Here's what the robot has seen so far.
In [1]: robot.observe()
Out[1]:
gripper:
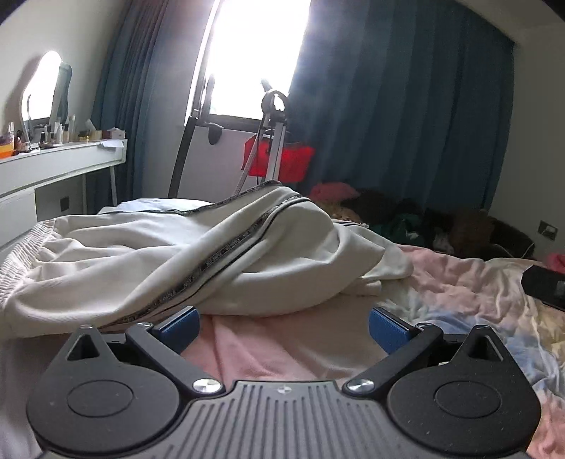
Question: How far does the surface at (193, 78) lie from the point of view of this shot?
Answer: 4.9 feet

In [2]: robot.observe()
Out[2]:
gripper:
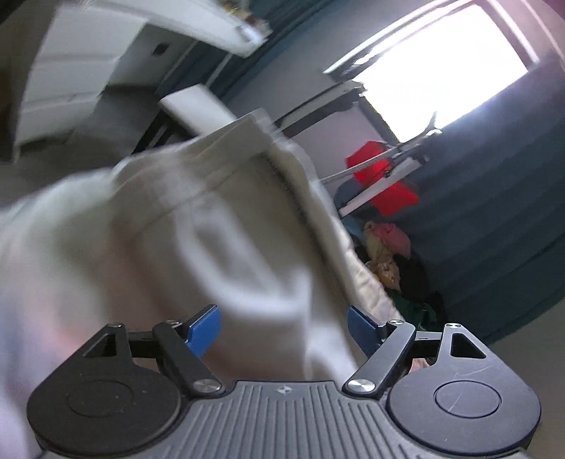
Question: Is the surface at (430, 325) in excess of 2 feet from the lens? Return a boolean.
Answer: True

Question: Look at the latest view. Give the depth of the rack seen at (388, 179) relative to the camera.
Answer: 3.2 feet

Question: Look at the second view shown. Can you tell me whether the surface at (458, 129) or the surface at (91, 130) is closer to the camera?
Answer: The surface at (91, 130)

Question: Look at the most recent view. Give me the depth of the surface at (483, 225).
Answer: 4.1 feet

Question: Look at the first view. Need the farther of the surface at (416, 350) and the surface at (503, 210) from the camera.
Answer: The surface at (503, 210)

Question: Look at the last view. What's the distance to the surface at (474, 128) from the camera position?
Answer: 3.6 feet

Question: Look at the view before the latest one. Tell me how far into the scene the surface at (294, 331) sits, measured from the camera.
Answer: 1.0 feet

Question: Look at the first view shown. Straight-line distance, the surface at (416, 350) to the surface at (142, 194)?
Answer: 6.6 feet

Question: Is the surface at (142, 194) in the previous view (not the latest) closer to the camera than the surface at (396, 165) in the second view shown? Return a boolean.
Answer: False

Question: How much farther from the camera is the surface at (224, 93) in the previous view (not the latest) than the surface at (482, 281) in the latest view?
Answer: 0.7 feet

